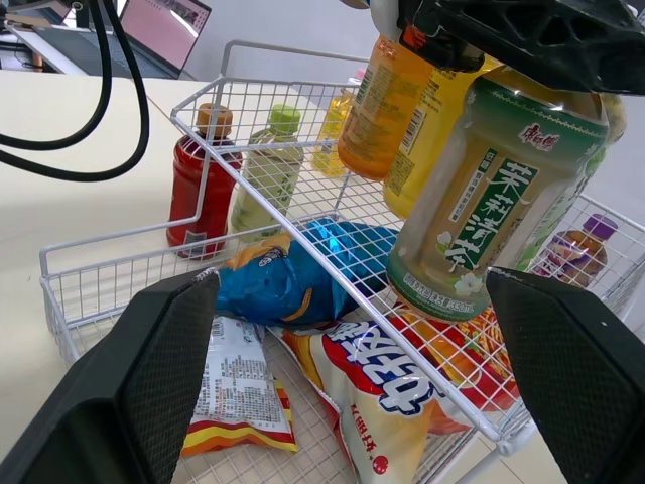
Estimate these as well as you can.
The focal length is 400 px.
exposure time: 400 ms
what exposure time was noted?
400 ms

What depth would a depth sensor at the camera report for the pale bottle at 264,171?
~39.0 centimetres

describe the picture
A wrist-camera view of black gripper fingers in front of a two-level white wire rack holding bottled drinks and snack bags, with a laptop in the background.

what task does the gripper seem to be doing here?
It seems to be picking or placing drinks and snacks on a wire rack.

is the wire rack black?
No, the wire rack is white.

